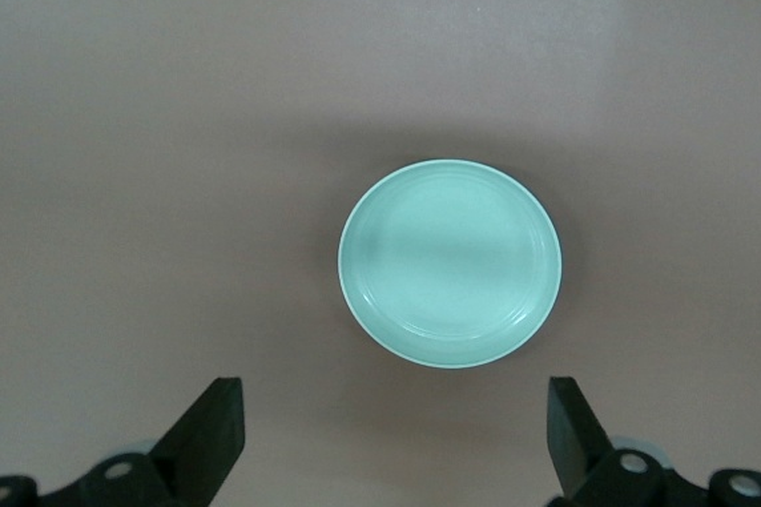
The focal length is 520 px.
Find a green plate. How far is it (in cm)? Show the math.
Pixel: (450, 257)
Opposite edges: (338, 264), (560, 264)
Span in the image = 560 − 338 = 222 px
True span ≈ 19.7 cm
Distance = focal length × true span / span in the image = 520 × 19.7 / 222 = 46.1 cm
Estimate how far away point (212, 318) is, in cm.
51.4
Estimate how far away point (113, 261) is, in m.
0.506
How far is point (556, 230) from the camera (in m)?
0.469
